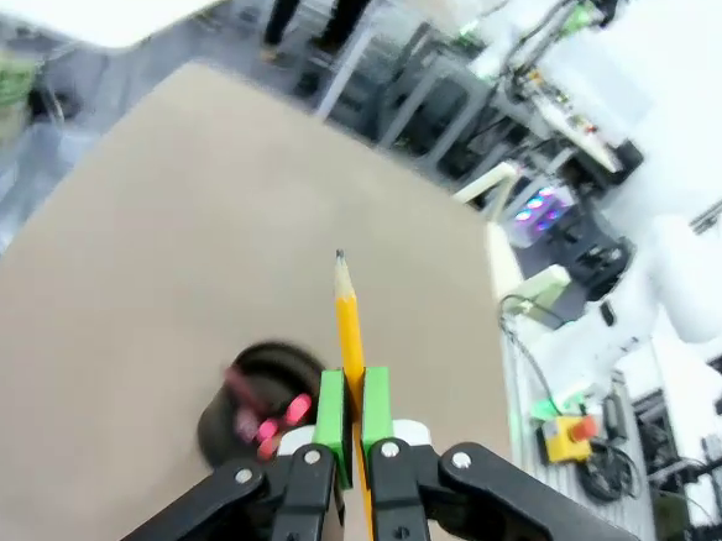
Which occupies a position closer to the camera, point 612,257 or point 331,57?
point 612,257

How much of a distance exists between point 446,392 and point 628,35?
427.1cm

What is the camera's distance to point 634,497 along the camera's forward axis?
2.377 ft

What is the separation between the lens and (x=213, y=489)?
0.091m

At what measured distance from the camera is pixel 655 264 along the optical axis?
64.0 cm

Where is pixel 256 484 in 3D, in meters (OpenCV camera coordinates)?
(-0.024, 0.050, 0.094)

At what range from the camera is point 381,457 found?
0.102 meters

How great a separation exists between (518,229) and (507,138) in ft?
2.369

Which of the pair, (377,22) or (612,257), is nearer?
(377,22)

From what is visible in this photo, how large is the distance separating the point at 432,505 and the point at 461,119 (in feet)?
7.592

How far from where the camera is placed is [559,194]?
8.462ft

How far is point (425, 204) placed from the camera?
73.4cm

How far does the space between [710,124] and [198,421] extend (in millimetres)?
3811

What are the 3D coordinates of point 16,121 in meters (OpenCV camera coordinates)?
(-1.242, -0.547, 1.217)

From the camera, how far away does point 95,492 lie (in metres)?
0.267

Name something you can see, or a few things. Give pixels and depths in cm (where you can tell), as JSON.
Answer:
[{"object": "pen holder", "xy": [246, 404], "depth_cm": 27.1}, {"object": "pencil", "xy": [349, 324]}]

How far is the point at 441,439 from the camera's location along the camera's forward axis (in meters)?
0.460

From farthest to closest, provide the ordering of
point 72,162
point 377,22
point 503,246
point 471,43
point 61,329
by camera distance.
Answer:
point 471,43 > point 377,22 > point 72,162 > point 503,246 > point 61,329
